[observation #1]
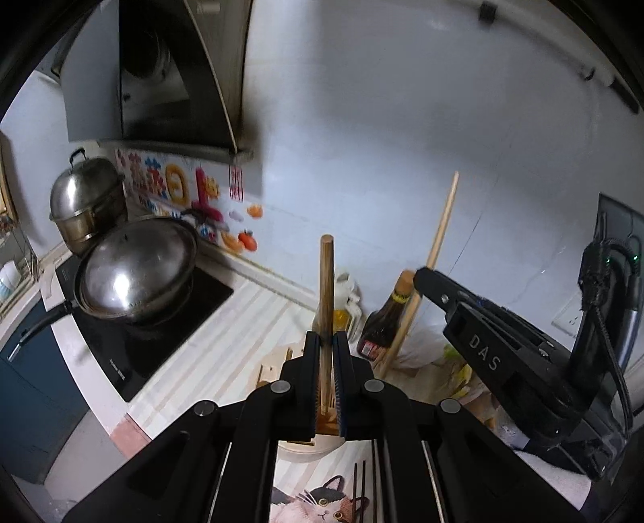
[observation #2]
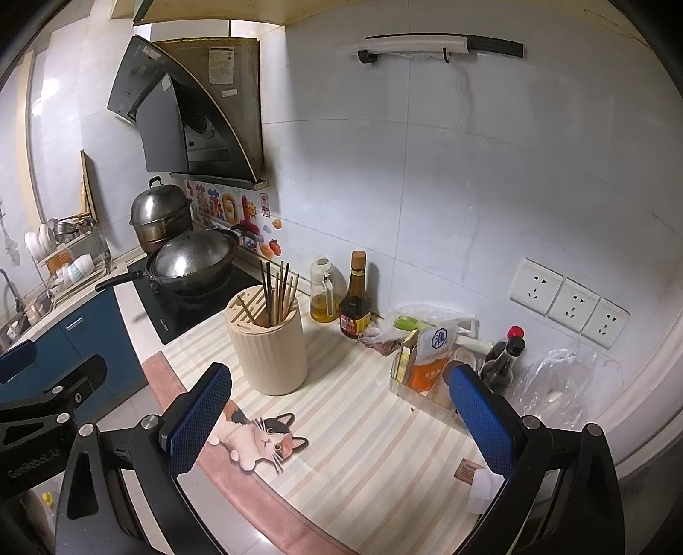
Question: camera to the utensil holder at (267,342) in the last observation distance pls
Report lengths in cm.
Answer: The depth is 45 cm.

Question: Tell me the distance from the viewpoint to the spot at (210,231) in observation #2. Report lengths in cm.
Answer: Somewhere near 84 cm.

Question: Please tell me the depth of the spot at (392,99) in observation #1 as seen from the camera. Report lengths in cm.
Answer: Maybe 28 cm.

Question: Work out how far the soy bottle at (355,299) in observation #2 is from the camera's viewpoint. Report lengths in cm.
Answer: 65 cm from the camera.

